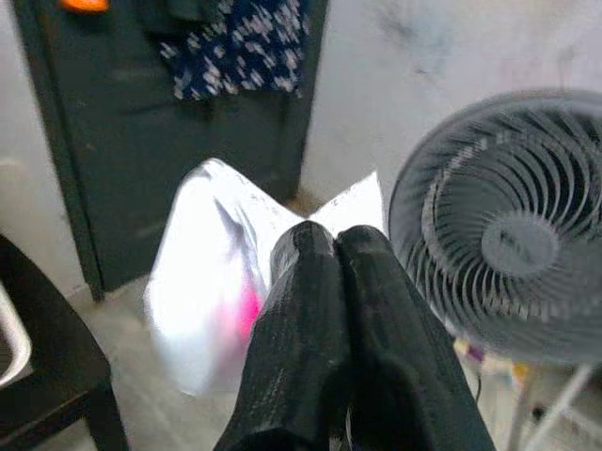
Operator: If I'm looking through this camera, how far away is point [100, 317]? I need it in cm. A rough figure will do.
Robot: 97 centimetres.
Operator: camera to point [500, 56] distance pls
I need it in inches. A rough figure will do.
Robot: 35 inches.
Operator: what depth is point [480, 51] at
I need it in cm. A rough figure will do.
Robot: 92 centimetres.
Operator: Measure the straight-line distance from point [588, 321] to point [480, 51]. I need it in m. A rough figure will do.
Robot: 0.79 metres.
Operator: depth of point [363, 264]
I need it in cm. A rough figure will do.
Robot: 7 centimetres.
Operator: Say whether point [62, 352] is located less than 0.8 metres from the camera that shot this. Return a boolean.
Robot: True
